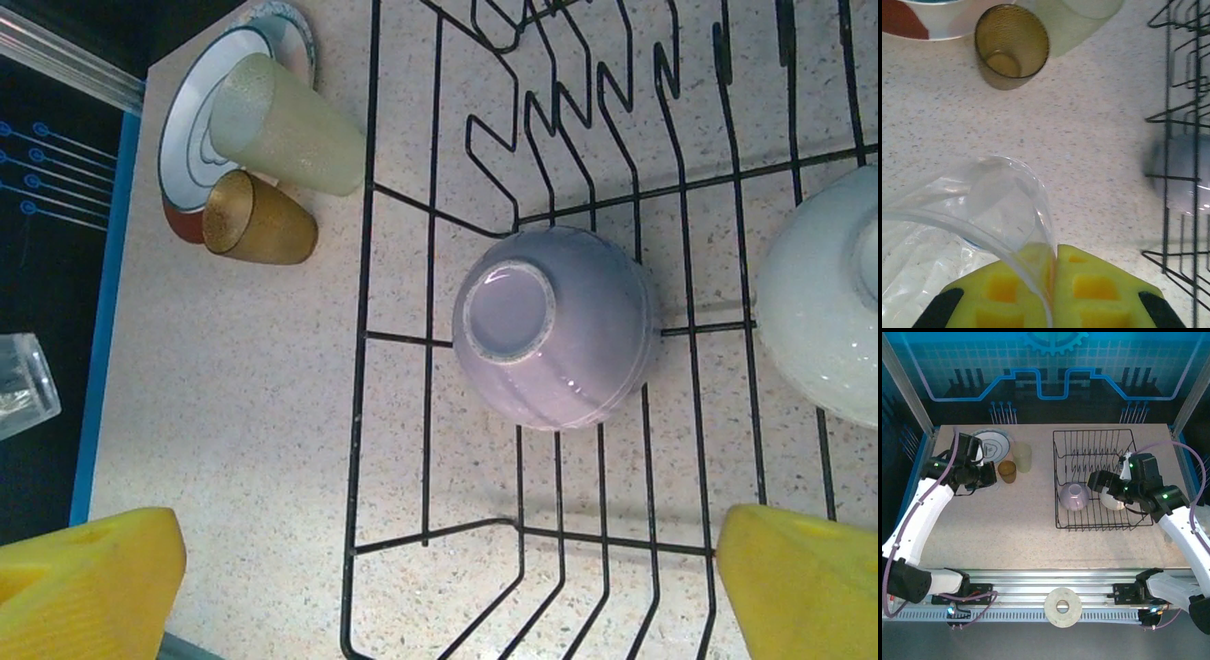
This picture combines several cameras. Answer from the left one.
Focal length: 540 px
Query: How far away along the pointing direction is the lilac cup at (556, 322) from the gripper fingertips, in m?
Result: ~0.157 m
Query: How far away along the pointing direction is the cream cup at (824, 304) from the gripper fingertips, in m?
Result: ~0.114 m
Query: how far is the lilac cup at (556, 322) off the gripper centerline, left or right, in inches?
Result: Right by 2.0 in
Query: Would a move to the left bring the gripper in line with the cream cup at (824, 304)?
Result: No
